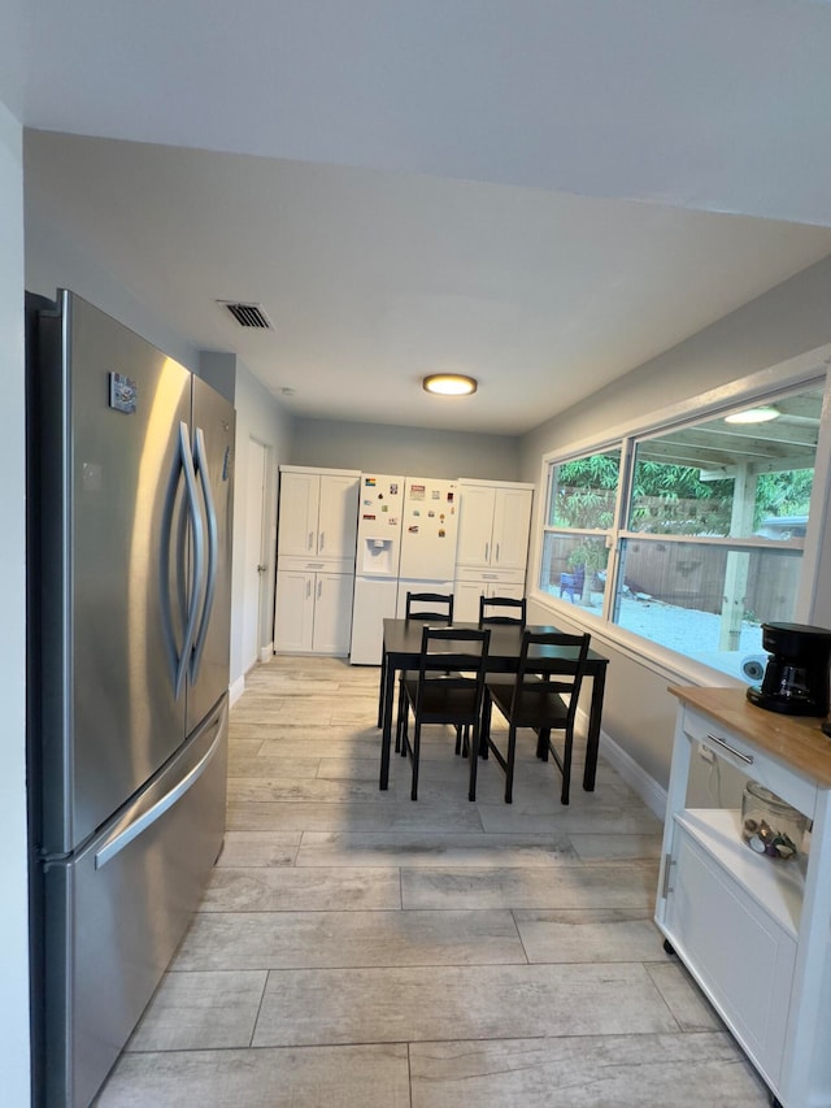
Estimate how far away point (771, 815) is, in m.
1.465
